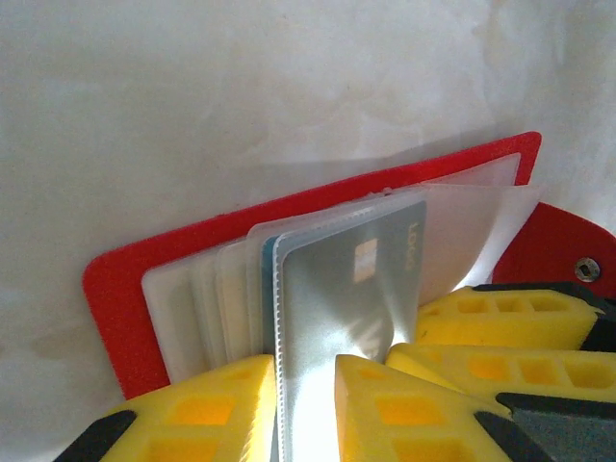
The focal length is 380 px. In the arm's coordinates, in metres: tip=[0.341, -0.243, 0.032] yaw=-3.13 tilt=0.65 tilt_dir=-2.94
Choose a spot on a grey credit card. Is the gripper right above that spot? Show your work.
Grey credit card: at (345, 279)
Going straight down, the gripper lands at: (303, 370)
Offset right in the picture ~ 0.013 m
Offset up in the picture ~ 0.021 m
Picture right, in the arm's axes = (cos(yaw), sin(yaw)) = (cos(-3.13), sin(-3.13)) = (-1.000, -0.012)
Picture up, in the arm's axes = (-sin(yaw), cos(yaw)) = (0.012, -1.000)
Move = offset right * picture right + offset up * picture up = 0.013 * (-1.000, -0.012) + 0.021 * (0.012, -1.000) = (-0.013, -0.021) m
Target = tip + move = (0.341, -0.243) + (-0.013, -0.021) = (0.328, -0.264) m
Length of the move = sqrt((-0.013)**2 + (-0.021)**2) = 0.025 m
Lined up (within 0.02 m)? 0.025 >= 0.02, so no
